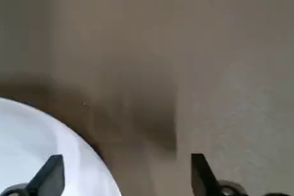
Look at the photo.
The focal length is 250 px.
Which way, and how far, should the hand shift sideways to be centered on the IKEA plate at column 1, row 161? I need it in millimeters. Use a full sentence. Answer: To line the gripper up with the IKEA plate at column 1, row 161, it needs to move 85 mm to the left.
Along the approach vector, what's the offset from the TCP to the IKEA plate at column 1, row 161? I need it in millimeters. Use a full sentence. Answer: Looking down the gripper's axis, the fingertips are behind the IKEA plate at column 1, row 161 by 6 mm.
